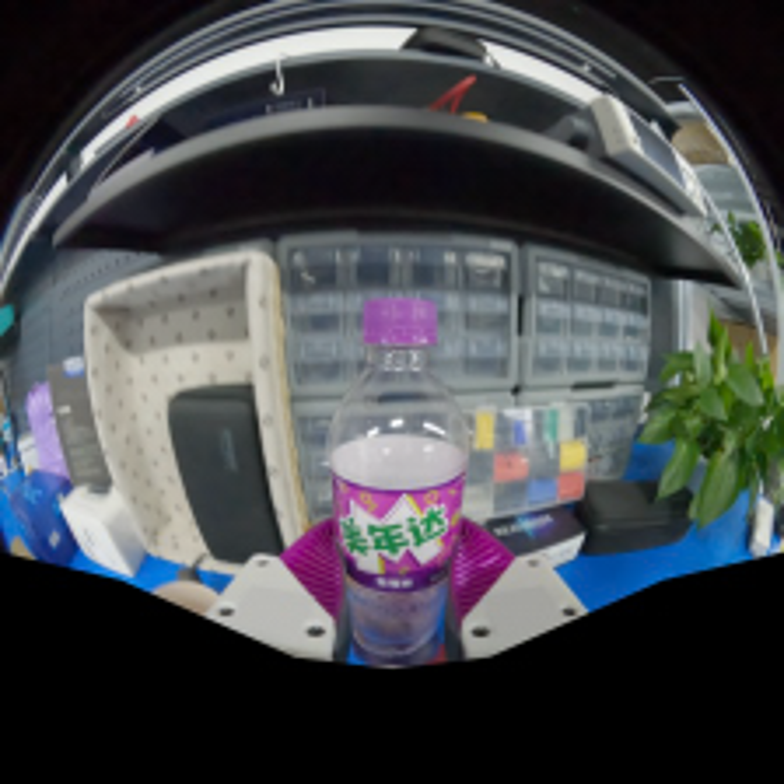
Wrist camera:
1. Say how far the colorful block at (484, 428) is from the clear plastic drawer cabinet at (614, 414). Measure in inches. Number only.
10.5
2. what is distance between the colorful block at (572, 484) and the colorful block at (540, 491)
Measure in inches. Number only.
2.1
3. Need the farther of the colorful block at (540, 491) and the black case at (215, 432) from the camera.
colorful block
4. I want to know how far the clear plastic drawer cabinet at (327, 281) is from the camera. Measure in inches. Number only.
12.2
